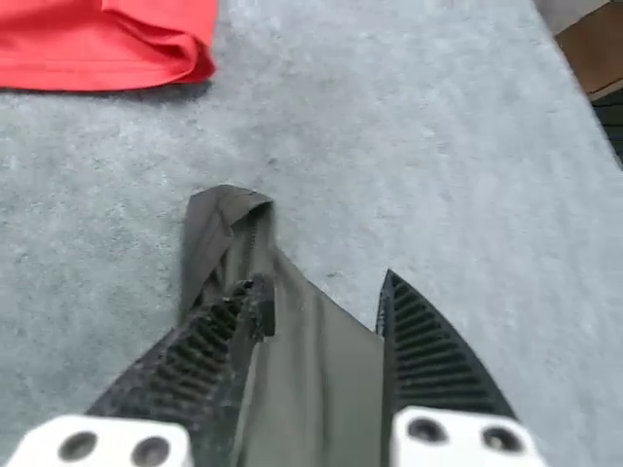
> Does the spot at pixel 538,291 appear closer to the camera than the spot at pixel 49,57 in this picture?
No
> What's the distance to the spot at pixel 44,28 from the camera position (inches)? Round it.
Its depth is about 10 in.
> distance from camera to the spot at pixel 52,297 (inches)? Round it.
Estimated at 9 in.
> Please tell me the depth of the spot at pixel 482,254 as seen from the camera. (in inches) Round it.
13 in from the camera.
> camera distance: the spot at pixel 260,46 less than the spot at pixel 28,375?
No
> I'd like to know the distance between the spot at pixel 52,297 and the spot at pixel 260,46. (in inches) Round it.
They're about 8 in apart.
